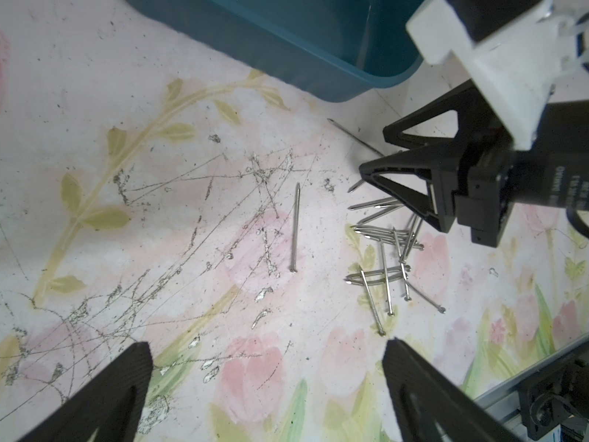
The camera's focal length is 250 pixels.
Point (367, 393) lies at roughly 26.5 cm from the camera.
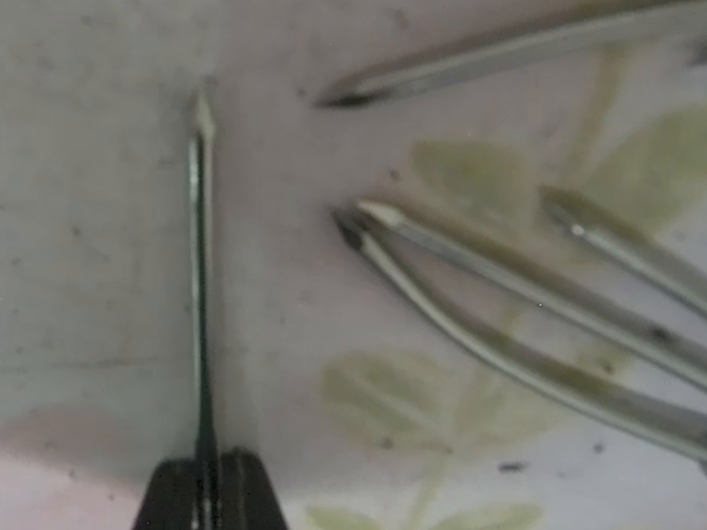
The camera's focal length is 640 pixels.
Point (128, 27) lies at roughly 5.3 cm from the camera.
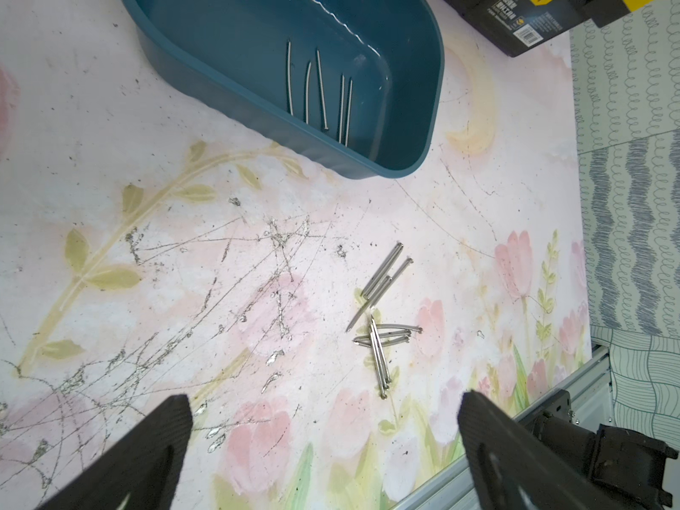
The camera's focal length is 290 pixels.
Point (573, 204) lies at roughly 57.1 cm from the camera.
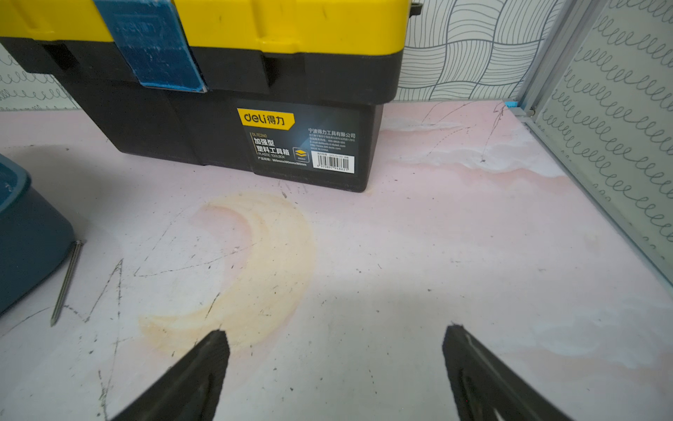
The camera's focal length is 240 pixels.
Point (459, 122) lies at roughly 33.1 cm from the camera.
